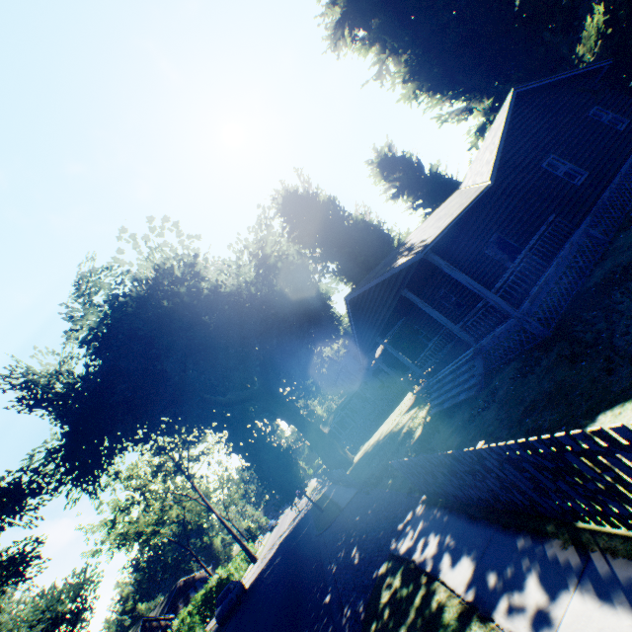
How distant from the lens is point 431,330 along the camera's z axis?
864 inches

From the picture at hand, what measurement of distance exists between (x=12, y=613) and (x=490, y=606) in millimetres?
54192

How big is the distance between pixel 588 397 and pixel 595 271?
6.90 meters

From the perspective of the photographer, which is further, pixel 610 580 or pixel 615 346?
pixel 615 346

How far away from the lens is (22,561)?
22.6 metres

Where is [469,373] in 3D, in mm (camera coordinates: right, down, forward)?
(5827, 2192, 11992)

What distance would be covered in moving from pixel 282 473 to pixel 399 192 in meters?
26.2

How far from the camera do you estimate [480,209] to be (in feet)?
44.7

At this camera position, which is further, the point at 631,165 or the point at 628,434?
the point at 631,165

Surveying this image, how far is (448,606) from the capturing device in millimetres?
4547

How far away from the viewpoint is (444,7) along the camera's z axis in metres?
19.0

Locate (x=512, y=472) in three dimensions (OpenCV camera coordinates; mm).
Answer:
(2549, 2035, 4109)

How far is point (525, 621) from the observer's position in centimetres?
339

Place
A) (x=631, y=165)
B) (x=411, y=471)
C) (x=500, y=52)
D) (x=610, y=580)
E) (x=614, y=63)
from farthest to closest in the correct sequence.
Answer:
1. (x=500, y=52)
2. (x=614, y=63)
3. (x=631, y=165)
4. (x=411, y=471)
5. (x=610, y=580)

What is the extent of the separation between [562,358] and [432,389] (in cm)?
835

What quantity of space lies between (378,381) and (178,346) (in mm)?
27600

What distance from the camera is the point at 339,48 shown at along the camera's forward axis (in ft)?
83.5

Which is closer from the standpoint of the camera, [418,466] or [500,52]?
[418,466]

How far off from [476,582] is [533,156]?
1511 centimetres

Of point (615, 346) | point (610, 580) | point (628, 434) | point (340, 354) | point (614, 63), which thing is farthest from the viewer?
point (340, 354)

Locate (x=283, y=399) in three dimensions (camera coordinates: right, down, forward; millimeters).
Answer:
(-3425, 8904, 33719)

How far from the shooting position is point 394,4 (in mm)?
21297

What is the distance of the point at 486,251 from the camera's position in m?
14.8
